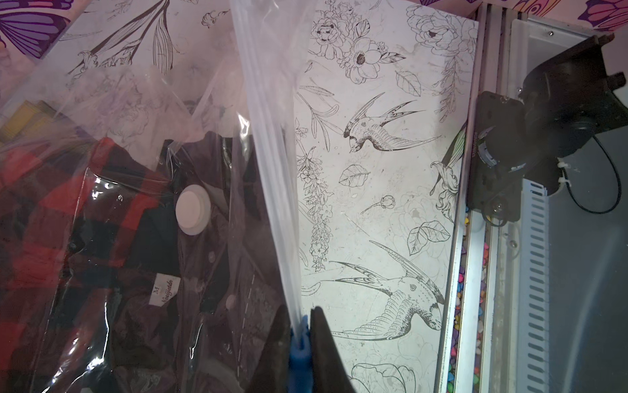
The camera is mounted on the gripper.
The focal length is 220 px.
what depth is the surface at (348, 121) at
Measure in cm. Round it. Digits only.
36
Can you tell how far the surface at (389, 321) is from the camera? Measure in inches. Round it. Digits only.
11
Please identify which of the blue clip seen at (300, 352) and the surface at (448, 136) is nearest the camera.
blue clip seen at (300, 352)
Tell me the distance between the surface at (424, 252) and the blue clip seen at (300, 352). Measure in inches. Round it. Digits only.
11
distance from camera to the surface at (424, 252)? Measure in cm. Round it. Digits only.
32
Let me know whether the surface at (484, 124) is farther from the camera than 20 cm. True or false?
True.
